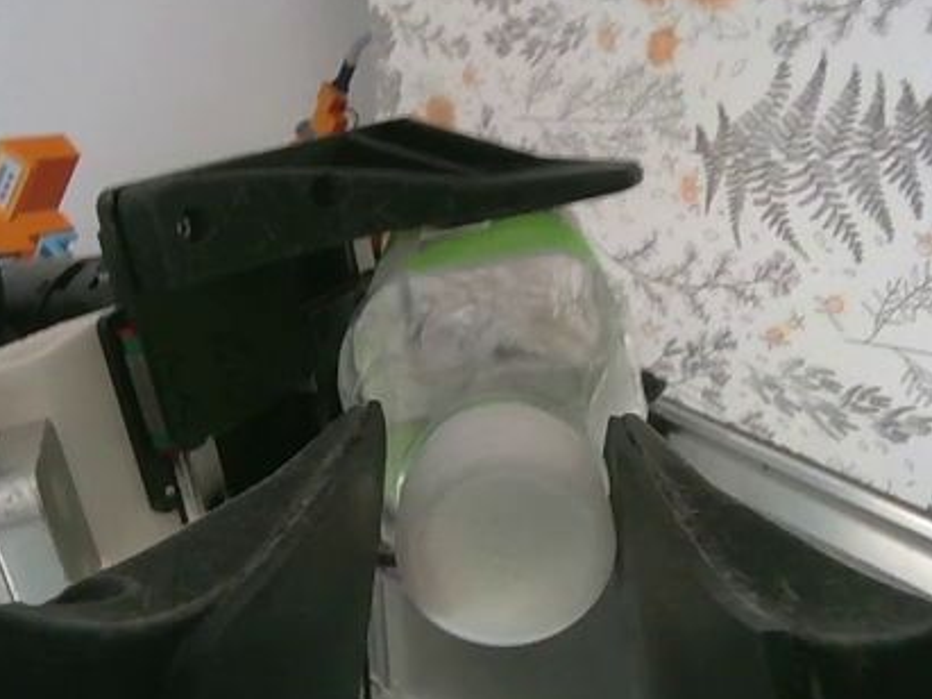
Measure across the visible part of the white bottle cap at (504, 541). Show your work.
True size ≈ 3.6 cm
Endpoints: (504, 402), (504, 645)
Apparent size = 645 − 402 = 243 px
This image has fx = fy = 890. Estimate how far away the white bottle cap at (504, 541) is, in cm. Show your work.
Distance = focal length × true size ÷ apparent size = 890 × 3.6 ÷ 243 = 13.2 cm
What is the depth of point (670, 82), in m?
0.503
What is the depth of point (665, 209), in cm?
52.7
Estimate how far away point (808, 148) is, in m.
0.441
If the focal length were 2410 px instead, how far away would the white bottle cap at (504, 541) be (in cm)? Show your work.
Distance = focal length × true size ÷ apparent size = 2410 × 3.6 ÷ 243 = 35.7 cm
